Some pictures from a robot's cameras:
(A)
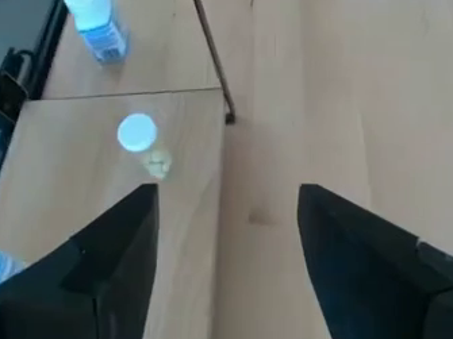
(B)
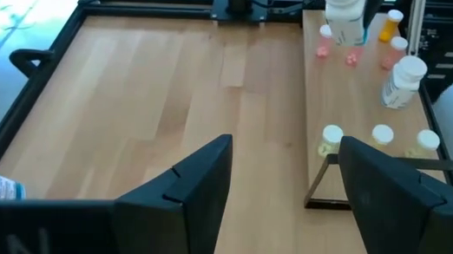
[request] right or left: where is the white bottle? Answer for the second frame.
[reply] Right
